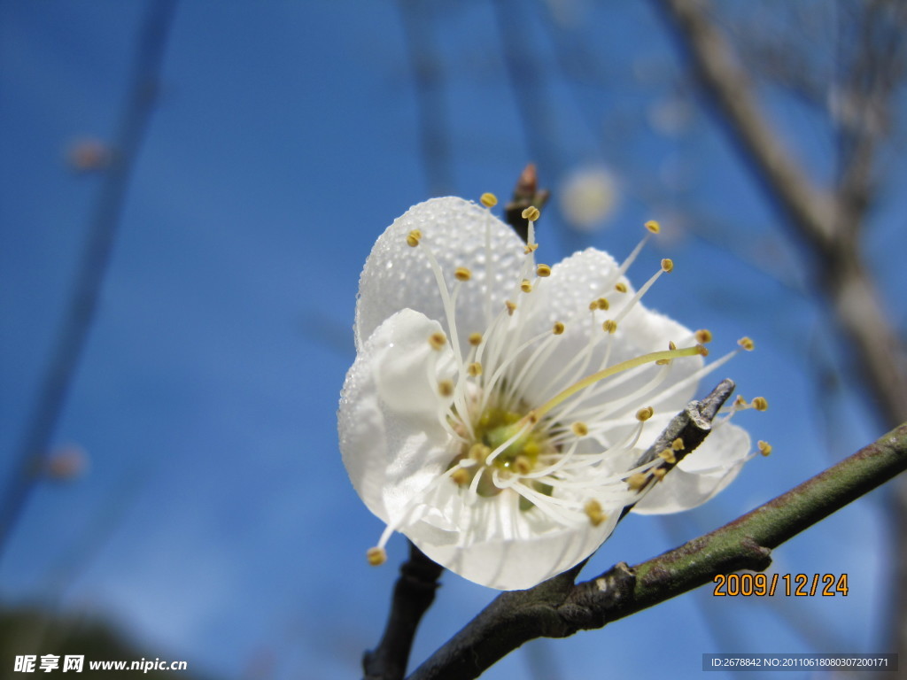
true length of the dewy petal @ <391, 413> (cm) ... 1.2
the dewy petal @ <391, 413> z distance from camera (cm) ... 6.3
